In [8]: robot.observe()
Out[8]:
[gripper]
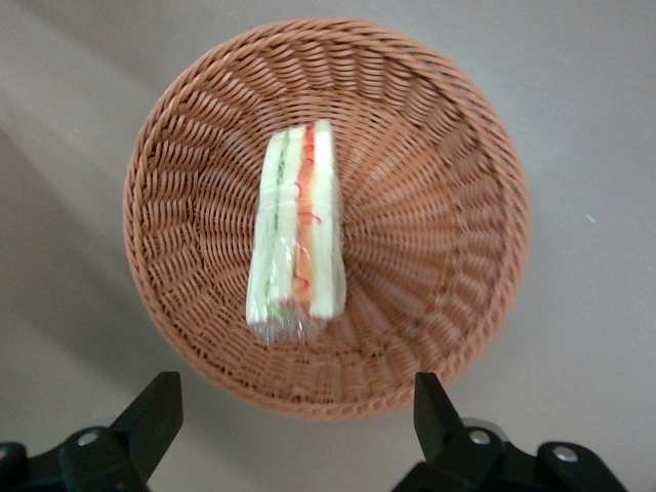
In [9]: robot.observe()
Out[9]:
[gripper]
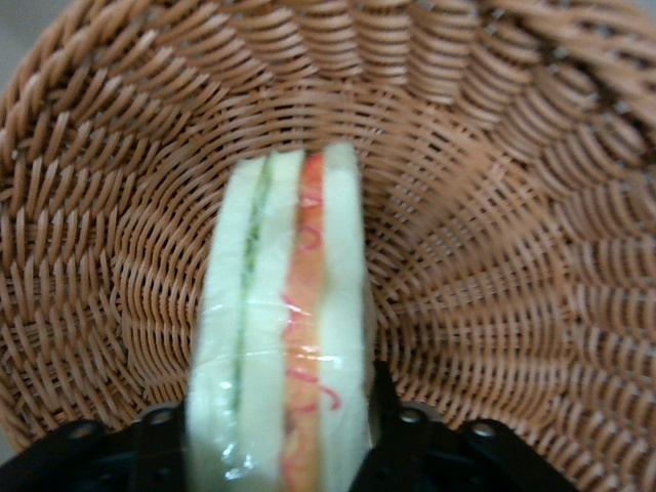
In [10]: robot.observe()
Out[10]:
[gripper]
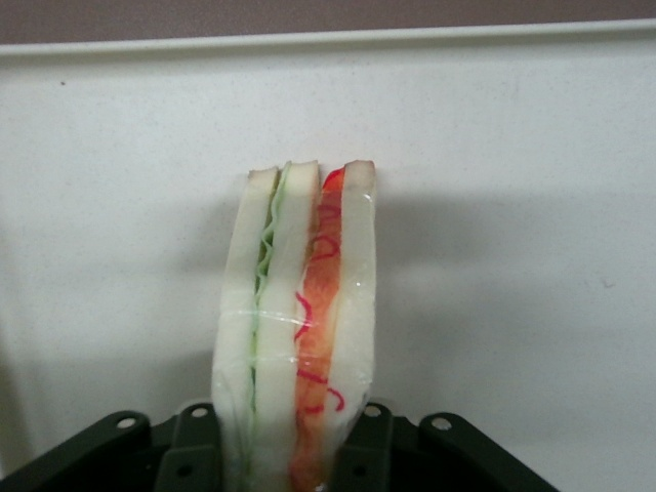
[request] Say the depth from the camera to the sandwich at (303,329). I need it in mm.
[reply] 114mm
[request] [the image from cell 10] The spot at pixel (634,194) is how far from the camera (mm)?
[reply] 174mm
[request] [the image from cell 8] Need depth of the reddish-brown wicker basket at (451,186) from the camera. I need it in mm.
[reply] 303mm
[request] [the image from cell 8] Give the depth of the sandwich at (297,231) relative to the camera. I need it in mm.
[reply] 241mm
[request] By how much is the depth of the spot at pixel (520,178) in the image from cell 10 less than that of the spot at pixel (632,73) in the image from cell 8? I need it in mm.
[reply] 111mm
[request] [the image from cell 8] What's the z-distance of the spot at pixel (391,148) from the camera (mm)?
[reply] 306mm
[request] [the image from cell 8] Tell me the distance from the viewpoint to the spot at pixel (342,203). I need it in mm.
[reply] 317mm
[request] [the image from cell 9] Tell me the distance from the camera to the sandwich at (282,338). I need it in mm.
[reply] 106mm
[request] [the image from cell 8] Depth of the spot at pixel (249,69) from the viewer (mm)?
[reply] 278mm
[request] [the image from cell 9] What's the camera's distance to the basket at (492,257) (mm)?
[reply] 160mm
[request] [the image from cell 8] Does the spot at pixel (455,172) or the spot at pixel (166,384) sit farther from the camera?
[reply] The spot at pixel (455,172)
